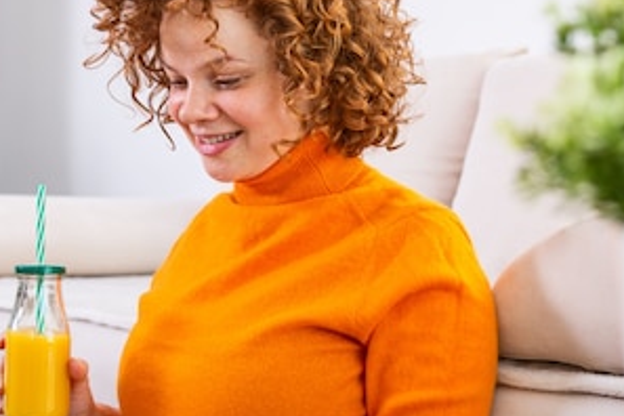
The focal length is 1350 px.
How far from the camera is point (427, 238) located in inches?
43.1

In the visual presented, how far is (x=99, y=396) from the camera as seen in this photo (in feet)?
7.13

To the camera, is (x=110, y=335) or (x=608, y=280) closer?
(x=608, y=280)

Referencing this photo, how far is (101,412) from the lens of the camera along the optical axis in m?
1.31

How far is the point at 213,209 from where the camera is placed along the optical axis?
4.32ft

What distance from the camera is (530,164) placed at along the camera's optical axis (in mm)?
546

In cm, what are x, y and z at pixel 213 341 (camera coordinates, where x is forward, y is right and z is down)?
(116, -8, 11)

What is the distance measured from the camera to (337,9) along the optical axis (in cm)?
118

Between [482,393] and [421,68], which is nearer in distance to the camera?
[482,393]

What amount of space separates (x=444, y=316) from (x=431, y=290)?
0.07ft

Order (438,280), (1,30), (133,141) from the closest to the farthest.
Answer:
(438,280), (133,141), (1,30)

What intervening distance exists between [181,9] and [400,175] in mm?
1213

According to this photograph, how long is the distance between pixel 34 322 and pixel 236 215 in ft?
0.69

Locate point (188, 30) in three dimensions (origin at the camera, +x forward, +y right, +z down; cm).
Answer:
(117, -11, -15)

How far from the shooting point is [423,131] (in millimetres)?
2352

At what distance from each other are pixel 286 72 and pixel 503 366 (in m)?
0.33

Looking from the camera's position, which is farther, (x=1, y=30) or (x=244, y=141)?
(x=1, y=30)

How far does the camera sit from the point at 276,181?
1225 mm

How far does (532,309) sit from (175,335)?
12.3 inches

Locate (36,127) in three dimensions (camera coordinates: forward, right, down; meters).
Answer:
(4.76, -0.98, -0.29)

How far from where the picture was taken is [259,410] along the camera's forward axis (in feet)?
3.66

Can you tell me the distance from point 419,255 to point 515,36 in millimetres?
1753

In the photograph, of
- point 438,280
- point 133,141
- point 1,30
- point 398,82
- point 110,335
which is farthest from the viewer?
point 1,30
